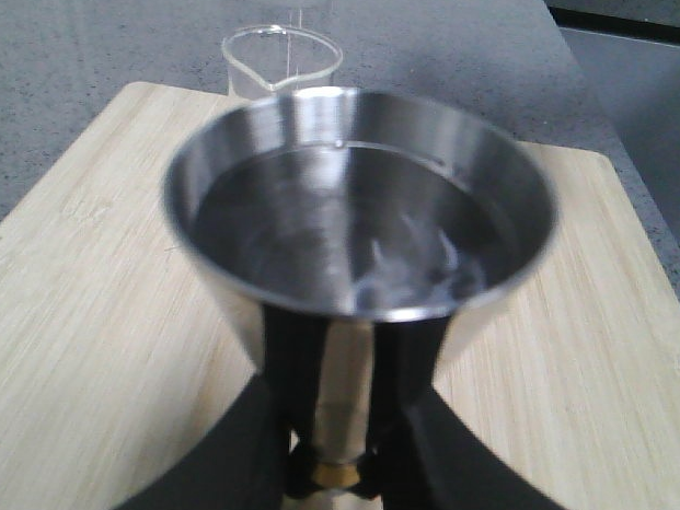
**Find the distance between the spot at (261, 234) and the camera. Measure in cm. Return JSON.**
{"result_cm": 9.8}

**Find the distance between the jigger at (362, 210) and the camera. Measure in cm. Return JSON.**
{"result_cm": 10.2}

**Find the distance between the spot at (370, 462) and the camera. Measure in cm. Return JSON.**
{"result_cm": 9.8}

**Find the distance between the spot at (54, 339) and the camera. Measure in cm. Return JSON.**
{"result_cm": 17.4}

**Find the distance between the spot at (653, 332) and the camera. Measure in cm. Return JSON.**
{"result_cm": 22.5}

